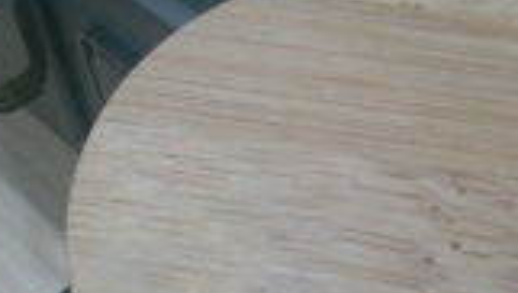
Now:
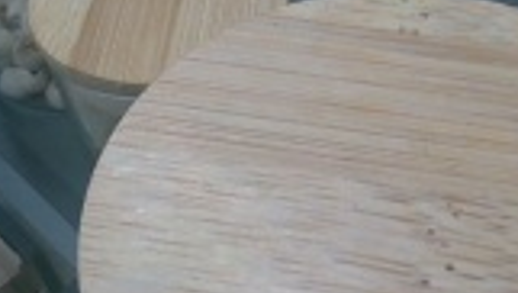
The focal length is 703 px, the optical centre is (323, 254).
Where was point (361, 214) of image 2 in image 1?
moved
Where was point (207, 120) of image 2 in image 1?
moved
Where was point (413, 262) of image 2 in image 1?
moved
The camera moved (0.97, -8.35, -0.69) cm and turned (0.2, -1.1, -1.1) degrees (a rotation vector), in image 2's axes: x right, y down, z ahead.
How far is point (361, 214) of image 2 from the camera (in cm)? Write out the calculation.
Match in image 1: it moved, so can't triangulate
Depth by eye ≈ 6.0 cm
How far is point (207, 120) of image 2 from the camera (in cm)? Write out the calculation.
Match in image 1: it moved, so can't triangulate
Depth by eye ≈ 6.5 cm
